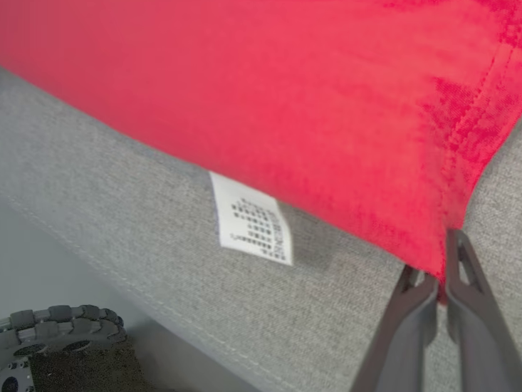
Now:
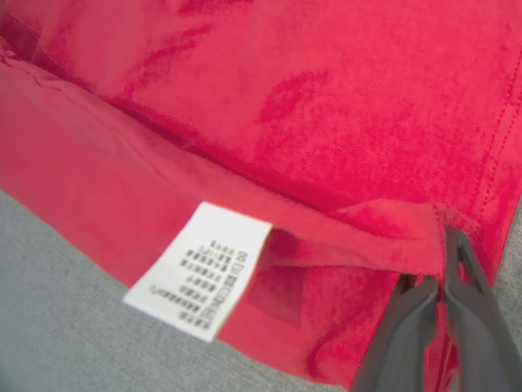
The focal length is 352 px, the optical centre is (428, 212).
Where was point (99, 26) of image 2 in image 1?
out of view
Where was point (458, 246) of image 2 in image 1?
on the gripper
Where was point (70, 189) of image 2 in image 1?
out of view
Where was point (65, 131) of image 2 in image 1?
out of view
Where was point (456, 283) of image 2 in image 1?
on the gripper
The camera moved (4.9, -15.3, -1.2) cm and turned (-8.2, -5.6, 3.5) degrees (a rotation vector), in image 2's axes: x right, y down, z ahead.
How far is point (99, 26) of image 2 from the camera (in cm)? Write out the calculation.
Match in image 1: out of view, so can't triangulate
Depth ≈ 17.5 cm
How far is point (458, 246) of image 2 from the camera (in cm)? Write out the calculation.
Match in image 1: it moves with the camera, so can't triangulate
Depth ≈ 9.4 cm
